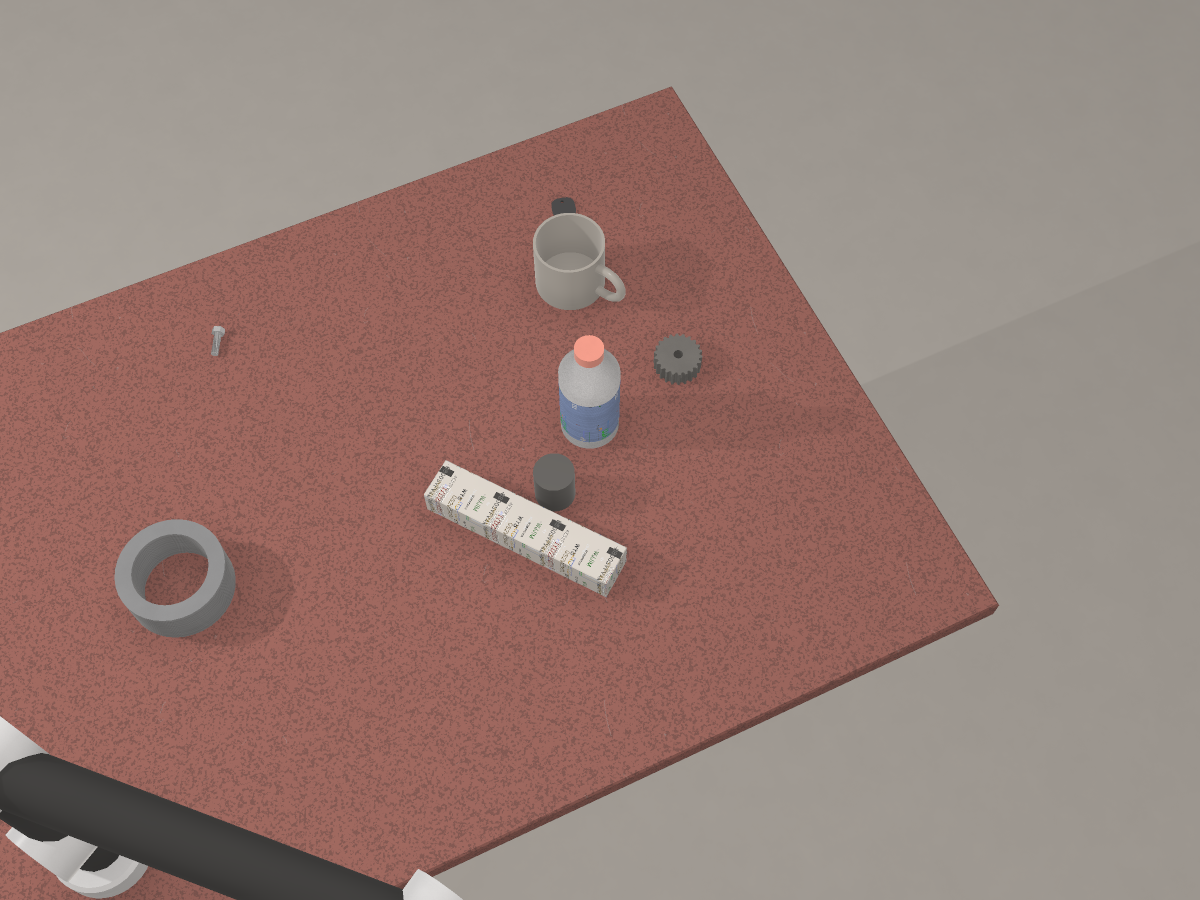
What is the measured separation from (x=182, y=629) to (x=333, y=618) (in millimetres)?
148

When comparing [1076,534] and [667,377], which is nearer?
[667,377]

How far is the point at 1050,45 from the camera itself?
2666 millimetres

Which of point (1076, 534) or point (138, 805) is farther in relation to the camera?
point (1076, 534)

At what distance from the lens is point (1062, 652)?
83.95 inches

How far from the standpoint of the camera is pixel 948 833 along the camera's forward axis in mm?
2012

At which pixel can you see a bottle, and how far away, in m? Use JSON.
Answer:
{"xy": [589, 394], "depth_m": 1.436}

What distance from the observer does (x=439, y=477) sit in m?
1.478

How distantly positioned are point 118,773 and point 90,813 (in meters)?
0.288

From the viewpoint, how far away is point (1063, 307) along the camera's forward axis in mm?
2406

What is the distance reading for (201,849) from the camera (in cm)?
110.0

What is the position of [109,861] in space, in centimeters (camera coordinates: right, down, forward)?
(-44.4, 37.2, 129.7)

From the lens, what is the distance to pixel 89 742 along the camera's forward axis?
4.563 ft

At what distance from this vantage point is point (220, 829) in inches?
43.82

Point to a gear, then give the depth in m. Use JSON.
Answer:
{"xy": [677, 359], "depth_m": 1.560}

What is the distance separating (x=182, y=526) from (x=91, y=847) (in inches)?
13.38

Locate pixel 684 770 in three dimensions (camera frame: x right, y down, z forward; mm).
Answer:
(121, 459, 2052)

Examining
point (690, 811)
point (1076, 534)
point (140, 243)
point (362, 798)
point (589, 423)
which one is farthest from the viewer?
point (140, 243)

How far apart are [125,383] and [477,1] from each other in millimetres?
1411
